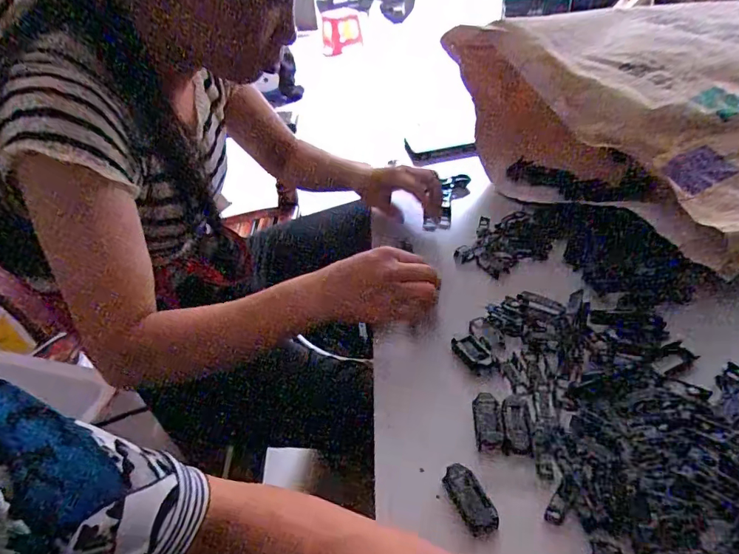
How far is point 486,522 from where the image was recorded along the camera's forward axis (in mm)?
316

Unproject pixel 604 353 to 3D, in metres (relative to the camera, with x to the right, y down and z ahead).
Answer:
(0.215, 0.070, 0.419)

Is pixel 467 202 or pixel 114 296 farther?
pixel 467 202

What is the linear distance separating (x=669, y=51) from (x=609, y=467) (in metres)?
0.603

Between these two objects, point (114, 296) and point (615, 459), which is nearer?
point (615, 459)

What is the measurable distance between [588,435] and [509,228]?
0.298m

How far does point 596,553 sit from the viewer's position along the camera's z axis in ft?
0.986

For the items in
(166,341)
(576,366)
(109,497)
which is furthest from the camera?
(166,341)

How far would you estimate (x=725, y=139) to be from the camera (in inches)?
20.35

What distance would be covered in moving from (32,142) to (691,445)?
56.2cm

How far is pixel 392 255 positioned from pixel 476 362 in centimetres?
13.3

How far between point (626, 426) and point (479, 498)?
0.133 m

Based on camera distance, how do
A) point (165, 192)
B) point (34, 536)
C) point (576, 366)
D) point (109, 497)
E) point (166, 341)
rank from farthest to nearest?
point (165, 192)
point (166, 341)
point (576, 366)
point (109, 497)
point (34, 536)

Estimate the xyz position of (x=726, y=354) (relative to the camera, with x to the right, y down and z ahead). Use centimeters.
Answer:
(32.0, 6.9, 40.9)

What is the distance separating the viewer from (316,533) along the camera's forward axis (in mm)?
259

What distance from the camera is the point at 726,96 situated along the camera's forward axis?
21.65 inches

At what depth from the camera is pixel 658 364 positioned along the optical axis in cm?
40.4

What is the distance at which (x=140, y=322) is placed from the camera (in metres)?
0.454

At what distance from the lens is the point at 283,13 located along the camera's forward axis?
0.452 metres

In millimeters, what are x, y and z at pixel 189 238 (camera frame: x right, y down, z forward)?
(-235, -51, 597)

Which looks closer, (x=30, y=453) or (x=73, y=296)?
(x=30, y=453)

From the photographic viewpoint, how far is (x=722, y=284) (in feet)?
1.483

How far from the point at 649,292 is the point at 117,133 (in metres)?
0.536
